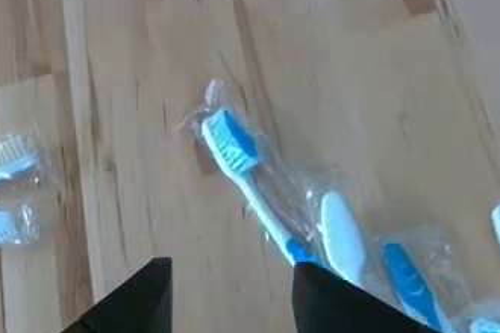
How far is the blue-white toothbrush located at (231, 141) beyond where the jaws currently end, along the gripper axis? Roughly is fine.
107 mm

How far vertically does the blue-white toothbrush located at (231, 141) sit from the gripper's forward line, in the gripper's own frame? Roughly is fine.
Up by 10 mm

